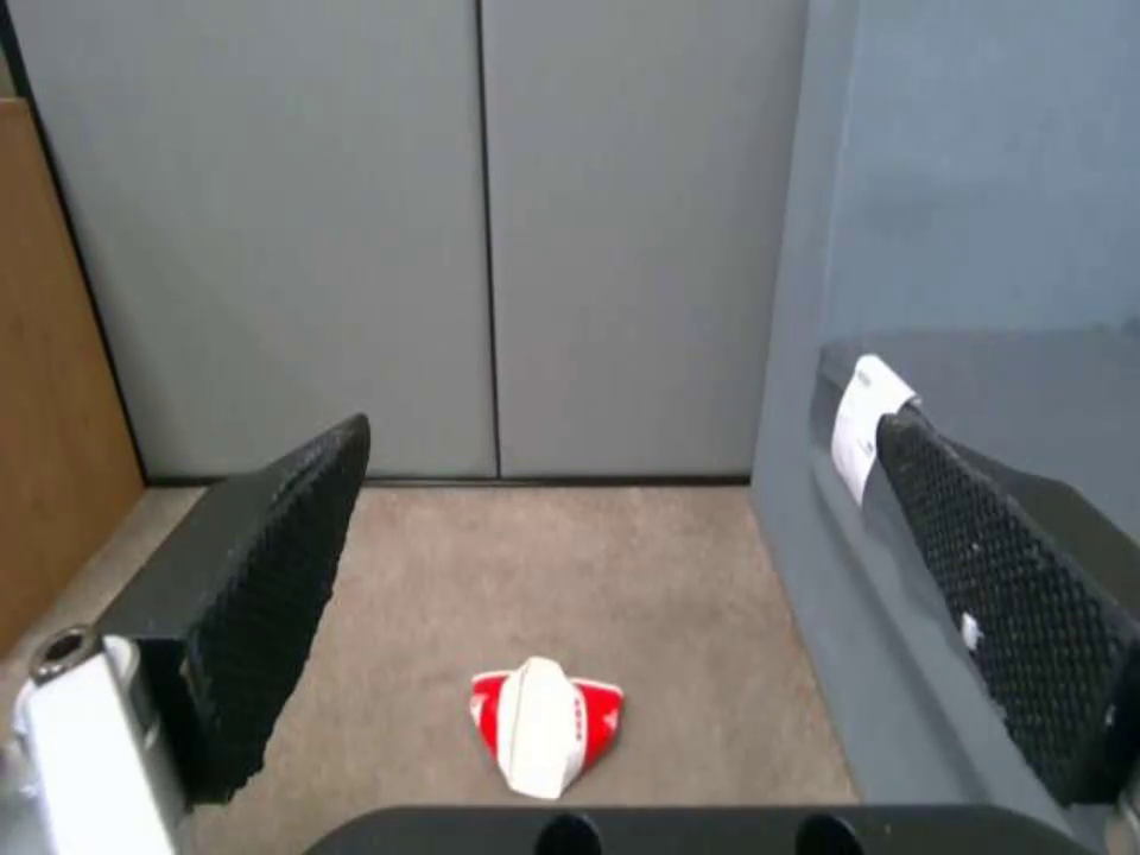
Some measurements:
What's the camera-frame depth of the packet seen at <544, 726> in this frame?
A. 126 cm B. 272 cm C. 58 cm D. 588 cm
C. 58 cm
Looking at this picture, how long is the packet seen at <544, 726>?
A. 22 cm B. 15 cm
B. 15 cm
